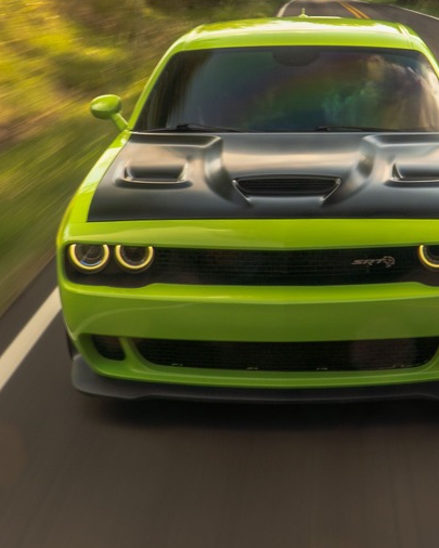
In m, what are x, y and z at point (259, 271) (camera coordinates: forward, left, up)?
(3.57, -0.15, 0.01)

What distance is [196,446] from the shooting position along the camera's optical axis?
3.79 m

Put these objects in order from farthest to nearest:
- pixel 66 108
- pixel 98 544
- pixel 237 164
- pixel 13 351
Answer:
pixel 66 108, pixel 13 351, pixel 237 164, pixel 98 544

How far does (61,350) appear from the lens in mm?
4850

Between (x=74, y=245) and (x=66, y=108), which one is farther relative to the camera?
(x=66, y=108)

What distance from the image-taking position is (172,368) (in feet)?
12.4

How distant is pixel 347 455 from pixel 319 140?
56.1 inches

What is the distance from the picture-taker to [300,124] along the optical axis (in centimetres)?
455

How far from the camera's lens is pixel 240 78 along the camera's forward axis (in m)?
4.82

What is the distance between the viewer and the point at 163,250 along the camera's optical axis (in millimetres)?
3649

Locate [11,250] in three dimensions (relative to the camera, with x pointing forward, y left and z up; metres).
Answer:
(6.59, 1.40, 0.17)

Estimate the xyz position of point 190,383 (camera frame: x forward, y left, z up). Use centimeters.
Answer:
(373, 11, -41)

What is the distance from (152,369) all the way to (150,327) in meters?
0.23

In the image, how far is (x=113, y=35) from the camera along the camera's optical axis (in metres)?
21.8

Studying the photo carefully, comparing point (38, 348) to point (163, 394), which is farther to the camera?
point (38, 348)

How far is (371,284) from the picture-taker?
3559 mm

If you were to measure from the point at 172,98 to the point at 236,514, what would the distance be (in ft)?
7.46

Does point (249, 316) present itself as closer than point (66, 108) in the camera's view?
Yes

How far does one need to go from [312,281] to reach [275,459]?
2.23ft

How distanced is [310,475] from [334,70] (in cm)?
218

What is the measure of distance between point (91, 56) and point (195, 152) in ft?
42.5

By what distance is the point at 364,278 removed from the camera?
356cm

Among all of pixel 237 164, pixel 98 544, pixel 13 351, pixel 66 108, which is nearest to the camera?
pixel 98 544
